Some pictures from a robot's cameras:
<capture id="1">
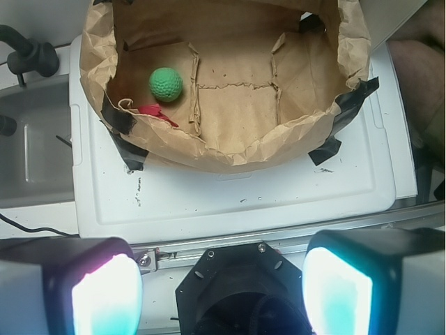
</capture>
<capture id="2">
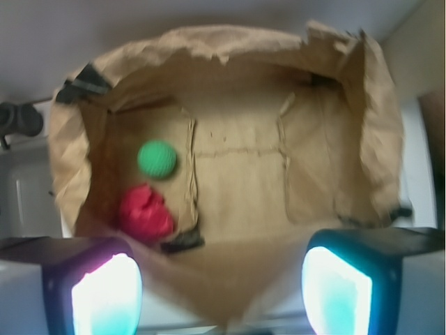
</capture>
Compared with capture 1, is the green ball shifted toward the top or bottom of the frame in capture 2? Bottom
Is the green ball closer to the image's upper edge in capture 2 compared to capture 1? No
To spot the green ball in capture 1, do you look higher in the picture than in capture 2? Yes
